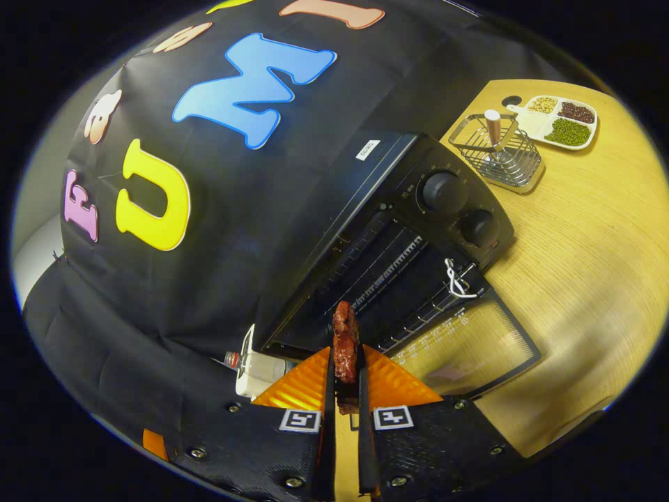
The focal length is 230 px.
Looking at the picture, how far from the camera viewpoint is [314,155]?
0.442m

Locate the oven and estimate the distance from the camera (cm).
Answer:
(451, 195), 15.2 cm

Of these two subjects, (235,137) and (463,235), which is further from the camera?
(235,137)

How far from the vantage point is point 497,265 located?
209mm

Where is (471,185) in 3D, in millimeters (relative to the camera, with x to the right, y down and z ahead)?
(116, -64, 156)

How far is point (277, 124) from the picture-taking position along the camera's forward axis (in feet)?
1.294

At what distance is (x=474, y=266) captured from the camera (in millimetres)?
200

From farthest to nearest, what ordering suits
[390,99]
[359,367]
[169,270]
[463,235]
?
[169,270], [390,99], [463,235], [359,367]

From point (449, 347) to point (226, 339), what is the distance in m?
0.772

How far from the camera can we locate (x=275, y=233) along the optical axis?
21.48 inches

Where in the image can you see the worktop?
(591, 265)

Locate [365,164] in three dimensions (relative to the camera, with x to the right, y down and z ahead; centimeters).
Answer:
(2.8, -9.1, 19.2)

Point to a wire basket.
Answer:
(504, 153)

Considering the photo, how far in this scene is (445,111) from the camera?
14.13 inches

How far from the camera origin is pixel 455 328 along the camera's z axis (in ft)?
0.689

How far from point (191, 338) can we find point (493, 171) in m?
1.014

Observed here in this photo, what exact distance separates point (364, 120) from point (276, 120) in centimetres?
18.7

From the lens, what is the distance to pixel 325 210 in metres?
0.230

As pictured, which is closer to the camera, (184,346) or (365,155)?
(365,155)

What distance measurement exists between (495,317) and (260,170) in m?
0.511
